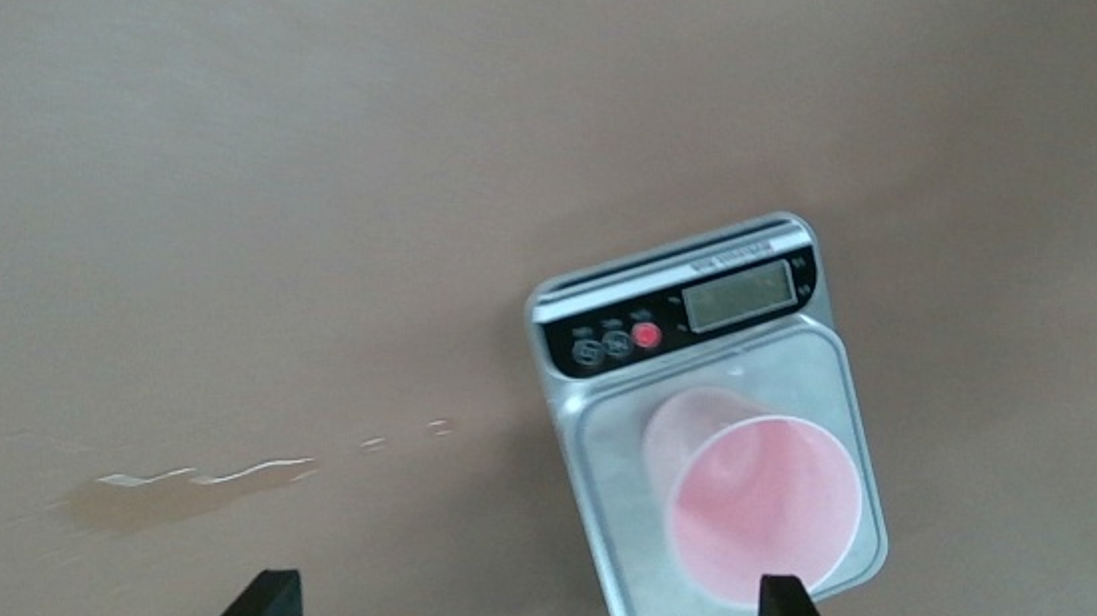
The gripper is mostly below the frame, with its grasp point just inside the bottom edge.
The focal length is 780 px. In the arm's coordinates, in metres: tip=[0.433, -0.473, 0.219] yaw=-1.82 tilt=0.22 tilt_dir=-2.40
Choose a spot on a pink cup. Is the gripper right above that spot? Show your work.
Pink cup: pixel (756, 485)
Going straight down, the gripper lands at: (478, 338)
Offset right in the image ~ 0.130 m
Offset up in the image ~ -0.074 m
Image right, in the arm's axes = (cos(yaw), sin(yaw)) = (cos(-1.82), sin(-1.82)) = (-0.247, -0.969)
Image up, in the arm's axes = (-sin(yaw), cos(yaw)) = (0.969, -0.247)
Move = offset right * image right + offset up * image up = 0.130 * (-0.247, -0.969) + (-0.074) * (0.969, -0.247) = (-0.104, -0.108) m
Goal = tip + move = (0.433, -0.473) + (-0.104, -0.108) = (0.329, -0.581) m
Length of the move = sqrt((-0.104)**2 + (-0.108)**2) = 0.150 m
Lined up (within 0.02 m)? 0.150 >= 0.02, so no
